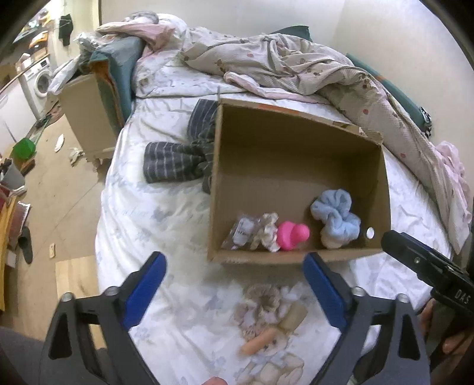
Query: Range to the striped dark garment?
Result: The camera is 31.4 cm from the striped dark garment.
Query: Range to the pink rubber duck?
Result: The camera is 26.2 cm from the pink rubber duck.
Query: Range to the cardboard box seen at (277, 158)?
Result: The camera is 31.4 cm from the cardboard box seen at (277, 158).
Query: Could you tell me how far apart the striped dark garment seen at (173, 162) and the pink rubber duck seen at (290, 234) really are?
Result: Straight line: 23.5 cm.
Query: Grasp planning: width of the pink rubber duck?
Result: The pink rubber duck: about 5.0 cm.
